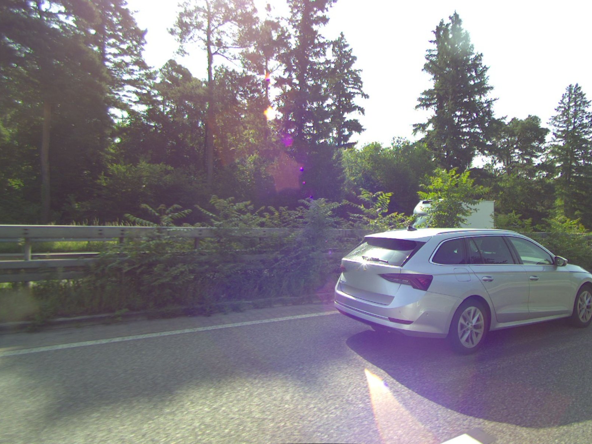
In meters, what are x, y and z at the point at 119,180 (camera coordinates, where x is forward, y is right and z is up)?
(30.11, -14.00, 3.17)

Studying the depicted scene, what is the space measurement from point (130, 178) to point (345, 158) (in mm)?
22591

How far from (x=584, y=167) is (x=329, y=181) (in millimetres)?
52278

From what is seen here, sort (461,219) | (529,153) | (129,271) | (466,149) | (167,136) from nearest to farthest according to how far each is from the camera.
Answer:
(129,271)
(461,219)
(466,149)
(167,136)
(529,153)

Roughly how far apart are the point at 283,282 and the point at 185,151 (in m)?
48.0

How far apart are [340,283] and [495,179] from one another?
52.3 m

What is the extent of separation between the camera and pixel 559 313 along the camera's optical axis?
5.84 meters

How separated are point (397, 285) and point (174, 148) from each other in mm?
59900

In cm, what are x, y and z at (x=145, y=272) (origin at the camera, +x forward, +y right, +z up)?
(643, -257, -83)

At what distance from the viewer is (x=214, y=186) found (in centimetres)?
3361

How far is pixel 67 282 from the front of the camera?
6.41 metres

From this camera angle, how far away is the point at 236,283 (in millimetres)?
3112

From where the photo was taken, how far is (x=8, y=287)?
5.66 metres

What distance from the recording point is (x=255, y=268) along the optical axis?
318 centimetres

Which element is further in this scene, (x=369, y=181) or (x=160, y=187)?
(x=369, y=181)

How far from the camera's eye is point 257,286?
3.07 meters

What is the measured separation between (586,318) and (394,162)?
35812 millimetres

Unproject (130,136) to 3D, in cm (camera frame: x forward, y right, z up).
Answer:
(4329, -1889, 943)

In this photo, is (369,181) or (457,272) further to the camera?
(369,181)

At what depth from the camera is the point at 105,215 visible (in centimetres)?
2942

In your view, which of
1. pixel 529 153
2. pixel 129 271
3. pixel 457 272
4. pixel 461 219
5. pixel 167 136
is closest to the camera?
pixel 457 272

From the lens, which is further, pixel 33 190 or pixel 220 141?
pixel 220 141

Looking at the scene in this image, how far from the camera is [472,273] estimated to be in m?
4.25
